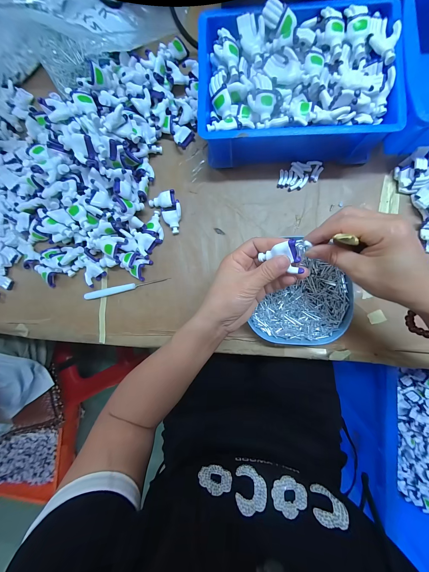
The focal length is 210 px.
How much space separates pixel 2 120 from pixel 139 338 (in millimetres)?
461

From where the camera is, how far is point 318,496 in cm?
20.7

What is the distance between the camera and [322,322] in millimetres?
284

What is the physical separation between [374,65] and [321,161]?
0.369ft

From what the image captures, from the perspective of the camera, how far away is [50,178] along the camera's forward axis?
29.8 centimetres

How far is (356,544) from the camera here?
0.171 metres

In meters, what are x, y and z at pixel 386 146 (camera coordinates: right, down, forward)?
(0.258, -0.210, 0.291)

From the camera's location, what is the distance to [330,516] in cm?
19.1

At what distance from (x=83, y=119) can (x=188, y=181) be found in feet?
0.513

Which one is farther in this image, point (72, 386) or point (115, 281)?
point (72, 386)

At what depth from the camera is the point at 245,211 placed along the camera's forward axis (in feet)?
1.039

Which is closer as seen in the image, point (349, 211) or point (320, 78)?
point (349, 211)

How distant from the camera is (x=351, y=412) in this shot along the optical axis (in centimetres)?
51.1

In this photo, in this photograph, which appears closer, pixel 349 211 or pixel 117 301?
pixel 349 211

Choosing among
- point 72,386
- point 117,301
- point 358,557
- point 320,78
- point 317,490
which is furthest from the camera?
point 72,386

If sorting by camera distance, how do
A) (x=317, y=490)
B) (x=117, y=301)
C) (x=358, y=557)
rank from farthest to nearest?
(x=117, y=301) > (x=317, y=490) > (x=358, y=557)

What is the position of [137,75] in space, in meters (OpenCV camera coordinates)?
(-0.117, -0.326, 0.316)

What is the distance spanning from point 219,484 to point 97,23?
64.4 cm

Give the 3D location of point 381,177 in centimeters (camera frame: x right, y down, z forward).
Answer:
(25.3, -16.6, 29.8)

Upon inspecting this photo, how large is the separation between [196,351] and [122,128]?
1.082ft

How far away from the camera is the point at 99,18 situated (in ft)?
1.063

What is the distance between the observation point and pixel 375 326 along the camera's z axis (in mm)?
300

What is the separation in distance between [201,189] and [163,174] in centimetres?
6.7
